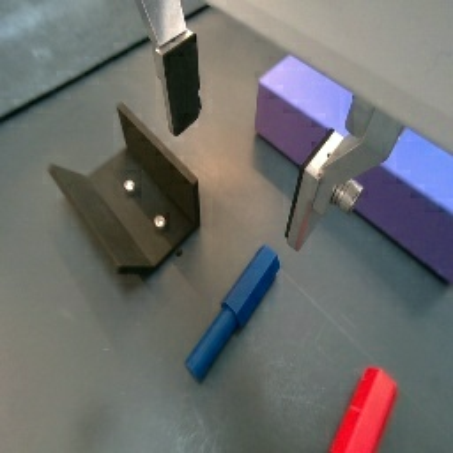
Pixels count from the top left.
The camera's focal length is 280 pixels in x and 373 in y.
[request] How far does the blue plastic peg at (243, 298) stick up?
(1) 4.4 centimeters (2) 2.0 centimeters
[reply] 2
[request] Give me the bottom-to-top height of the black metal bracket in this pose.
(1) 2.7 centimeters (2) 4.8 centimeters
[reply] 2
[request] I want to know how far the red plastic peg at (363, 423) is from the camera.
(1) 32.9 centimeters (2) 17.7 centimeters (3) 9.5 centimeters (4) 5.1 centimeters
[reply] 2
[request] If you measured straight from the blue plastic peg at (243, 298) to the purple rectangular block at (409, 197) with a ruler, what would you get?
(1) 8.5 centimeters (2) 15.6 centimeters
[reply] 2
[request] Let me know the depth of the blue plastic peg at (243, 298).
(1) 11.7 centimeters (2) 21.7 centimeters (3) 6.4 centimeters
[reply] 2
